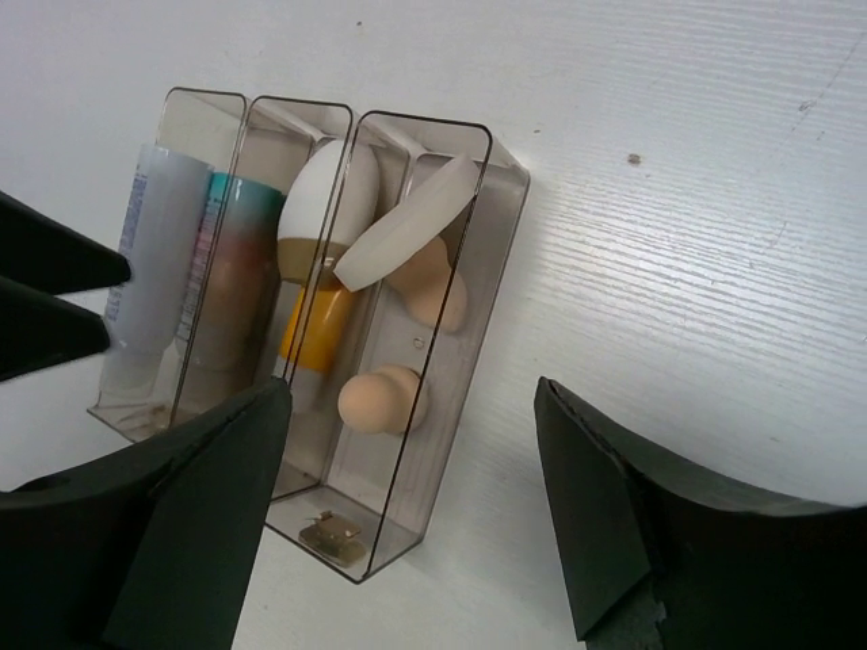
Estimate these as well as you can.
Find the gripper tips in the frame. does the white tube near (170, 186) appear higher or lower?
higher

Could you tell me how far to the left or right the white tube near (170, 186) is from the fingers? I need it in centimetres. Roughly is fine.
left 16

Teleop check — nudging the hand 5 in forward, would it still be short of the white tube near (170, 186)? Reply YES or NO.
YES

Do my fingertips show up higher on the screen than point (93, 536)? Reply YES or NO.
YES

